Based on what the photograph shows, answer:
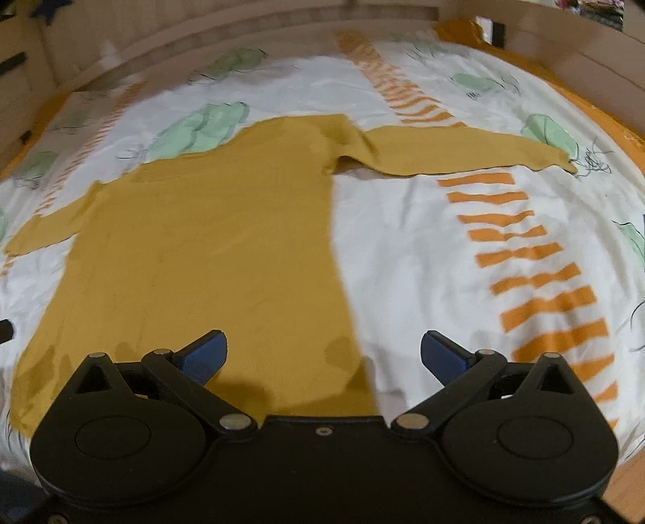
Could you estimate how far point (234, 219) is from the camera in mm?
297

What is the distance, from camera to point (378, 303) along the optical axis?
0.21 metres

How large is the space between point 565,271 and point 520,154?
0.651ft

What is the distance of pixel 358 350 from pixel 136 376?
0.14 metres

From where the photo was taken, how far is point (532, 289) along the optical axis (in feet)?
0.63

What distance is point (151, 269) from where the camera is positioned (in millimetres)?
271

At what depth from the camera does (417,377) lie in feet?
0.58

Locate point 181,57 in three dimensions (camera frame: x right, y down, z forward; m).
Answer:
(-0.574, -0.820, 0.886)

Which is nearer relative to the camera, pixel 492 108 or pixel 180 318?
pixel 180 318

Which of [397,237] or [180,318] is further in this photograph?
[397,237]

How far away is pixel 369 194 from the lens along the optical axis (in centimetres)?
30.1

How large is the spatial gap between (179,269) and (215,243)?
4.4 centimetres

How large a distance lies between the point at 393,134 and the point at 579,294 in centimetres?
29.2

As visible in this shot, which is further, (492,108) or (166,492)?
(492,108)

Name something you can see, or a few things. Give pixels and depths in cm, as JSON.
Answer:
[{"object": "patterned bedsheet", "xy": [464, 249], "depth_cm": 23.5}]

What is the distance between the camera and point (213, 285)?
0.24 meters

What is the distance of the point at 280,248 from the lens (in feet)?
0.85

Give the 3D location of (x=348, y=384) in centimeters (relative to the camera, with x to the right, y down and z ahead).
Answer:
(1.4, 7.6, 17.7)
